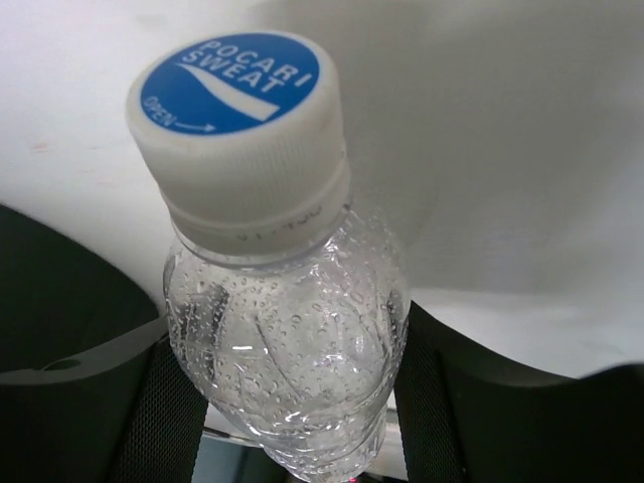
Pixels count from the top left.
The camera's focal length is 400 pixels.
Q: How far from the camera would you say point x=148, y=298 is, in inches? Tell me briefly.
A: Point x=148, y=298 sits 8.8 in from the camera.
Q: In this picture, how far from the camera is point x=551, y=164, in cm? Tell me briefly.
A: From where the picture was taken, point x=551, y=164 is about 8.7 cm away.
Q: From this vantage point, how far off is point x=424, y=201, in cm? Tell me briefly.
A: From where the picture was taken, point x=424, y=201 is about 10.7 cm away.
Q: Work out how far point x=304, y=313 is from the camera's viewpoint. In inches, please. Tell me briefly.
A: Relative to the camera, point x=304, y=313 sits at a depth of 2.9 in.
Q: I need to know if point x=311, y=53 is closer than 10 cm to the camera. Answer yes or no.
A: yes
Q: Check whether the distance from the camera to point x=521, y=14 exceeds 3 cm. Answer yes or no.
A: yes
